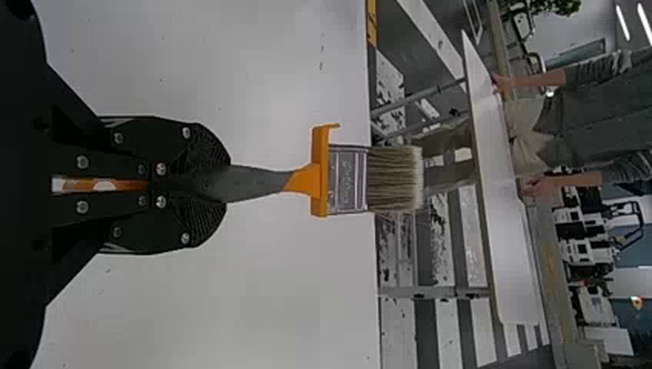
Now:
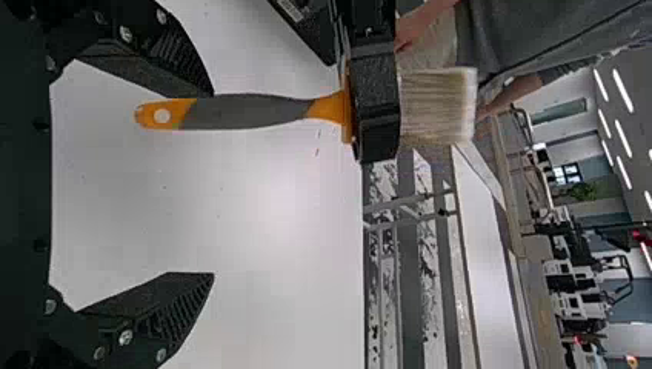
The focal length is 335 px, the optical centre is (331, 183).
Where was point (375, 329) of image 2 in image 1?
[387, 272]
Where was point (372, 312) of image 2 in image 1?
[384, 256]
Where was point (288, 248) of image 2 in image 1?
[295, 158]
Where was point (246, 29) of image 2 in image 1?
out of view
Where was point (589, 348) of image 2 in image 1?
[595, 290]
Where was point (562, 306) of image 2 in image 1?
[569, 252]
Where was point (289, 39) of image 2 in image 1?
out of view
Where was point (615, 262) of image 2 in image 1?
[626, 208]
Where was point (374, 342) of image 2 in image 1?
[385, 283]
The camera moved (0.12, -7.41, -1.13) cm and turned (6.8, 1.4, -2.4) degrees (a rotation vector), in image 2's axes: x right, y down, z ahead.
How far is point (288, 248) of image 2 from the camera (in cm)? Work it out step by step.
Same point in image 1: (295, 158)
Lens distortion: small
Without the rotation = (295, 158) rotated by (-6.8, -1.4, 2.4) degrees = (287, 196)
Disparity in y = 196 − 248 = -52 px
Pixels from centre = 196 − 183 = 13 px
Depth = (focal length × move down − pixels from centre × move ahead) / disparity = (335 × (-7.41) − 13 × (-1.13)) / (-52) = (-2482.35 − (-14.69)) / (-52) = -2467.66 / (-52) = 47.5 cm
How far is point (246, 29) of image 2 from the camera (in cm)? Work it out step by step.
Same point in image 1: out of view, so can't triangulate
Depth ≈ 51.4 cm
